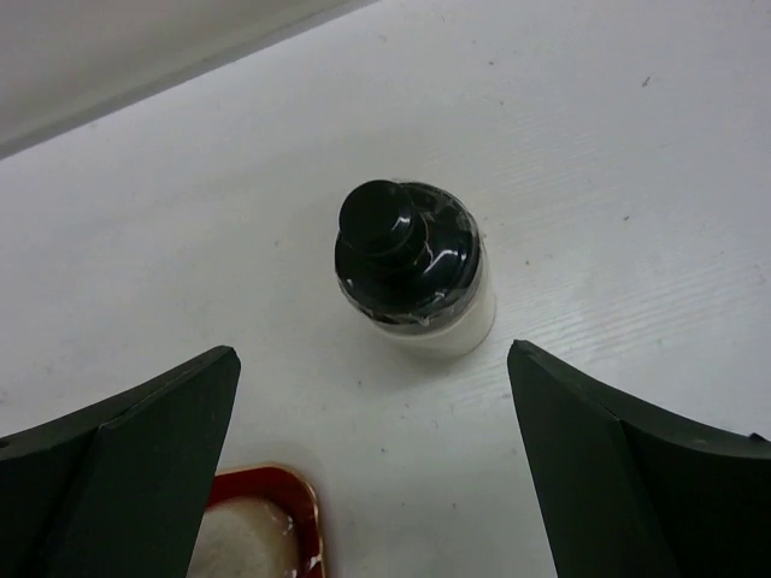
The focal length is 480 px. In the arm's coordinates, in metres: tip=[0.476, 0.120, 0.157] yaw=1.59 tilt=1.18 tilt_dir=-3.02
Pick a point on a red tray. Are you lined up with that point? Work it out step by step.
Red tray: at (280, 484)
Spot straight below the gripper: (436, 391)
Gap right in the picture ≈ -0.089 m
Gap up in the picture ≈ -0.049 m
Picture right, in the arm's axes = (cos(yaw), sin(yaw)) = (cos(1.59), sin(1.59)) = (-0.019, 1.000)
Picture up, in the arm's axes = (-sin(yaw), cos(yaw)) = (-1.000, -0.019)
Move = gap right * picture right + gap up * picture up = -0.089 * (-0.019, 1.000) + (-0.049) * (-1.000, -0.019) = (0.051, -0.088) m
Target = tip + move = (0.476, 0.120) + (0.051, -0.088) = (0.527, 0.032) m
Distance to move = sqrt(0.051^2 + (-0.088)^2) = 0.102 m
Lined up (within 0.02 m)? 0.102 >= 0.02, so no
